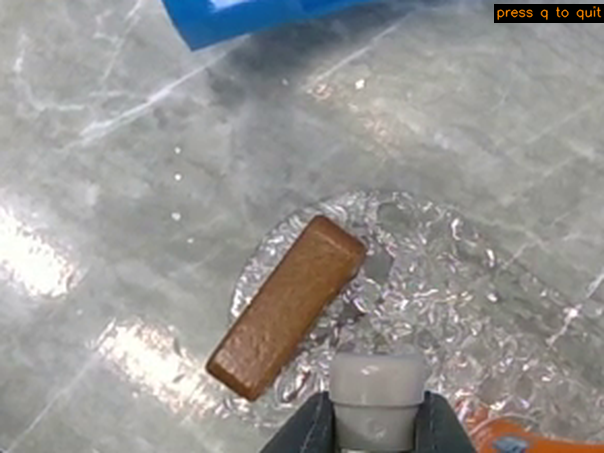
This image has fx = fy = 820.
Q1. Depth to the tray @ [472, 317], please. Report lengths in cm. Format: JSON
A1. {"value_cm": 32.0}

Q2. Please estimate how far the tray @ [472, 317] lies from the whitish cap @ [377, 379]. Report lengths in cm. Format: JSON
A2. {"value_cm": 19.3}

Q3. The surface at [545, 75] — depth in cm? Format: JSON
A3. {"value_cm": 32.7}

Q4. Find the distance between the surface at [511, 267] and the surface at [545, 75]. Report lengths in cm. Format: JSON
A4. {"value_cm": 7.9}

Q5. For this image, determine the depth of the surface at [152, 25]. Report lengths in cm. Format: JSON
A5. {"value_cm": 34.0}

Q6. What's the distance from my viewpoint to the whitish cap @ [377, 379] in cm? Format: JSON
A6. {"value_cm": 13.6}

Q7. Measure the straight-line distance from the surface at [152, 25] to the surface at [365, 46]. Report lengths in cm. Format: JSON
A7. {"value_cm": 8.5}

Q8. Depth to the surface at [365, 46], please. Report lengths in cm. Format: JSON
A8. {"value_cm": 33.4}

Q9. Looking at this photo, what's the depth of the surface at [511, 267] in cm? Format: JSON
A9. {"value_cm": 32.2}

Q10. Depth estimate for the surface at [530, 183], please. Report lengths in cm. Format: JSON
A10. {"value_cm": 32.4}

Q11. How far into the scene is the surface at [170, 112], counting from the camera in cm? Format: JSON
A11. {"value_cm": 33.7}

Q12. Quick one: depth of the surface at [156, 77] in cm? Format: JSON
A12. {"value_cm": 33.9}

